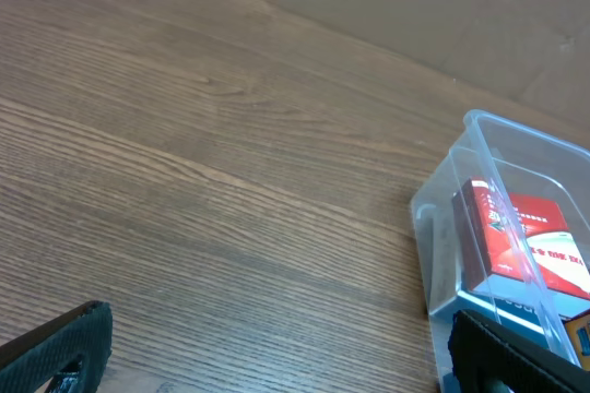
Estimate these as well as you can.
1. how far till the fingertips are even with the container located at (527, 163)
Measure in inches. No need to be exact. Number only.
8
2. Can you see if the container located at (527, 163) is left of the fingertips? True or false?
False.
